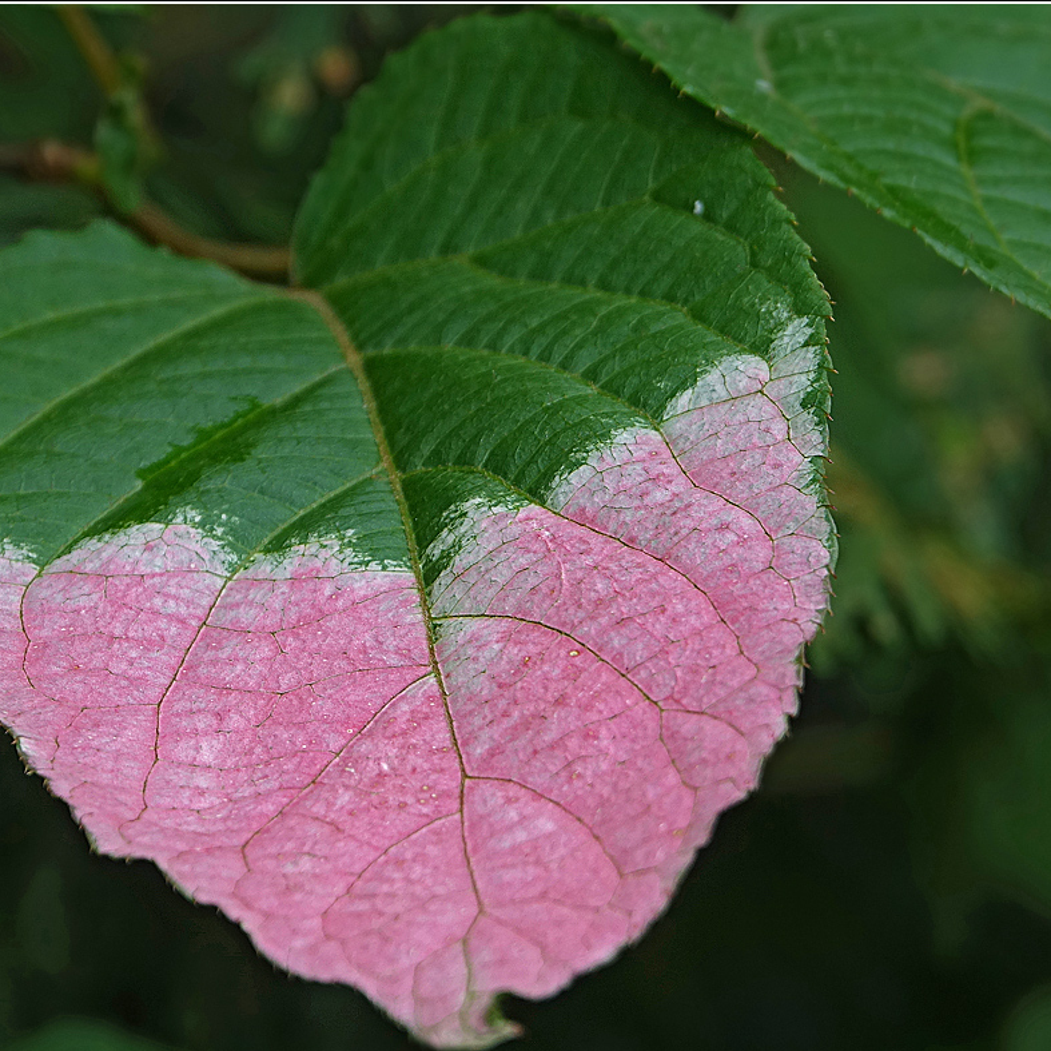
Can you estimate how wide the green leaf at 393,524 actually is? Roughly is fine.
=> I'd put it at 3 in.
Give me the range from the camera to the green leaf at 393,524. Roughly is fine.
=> 7 in, roughly.
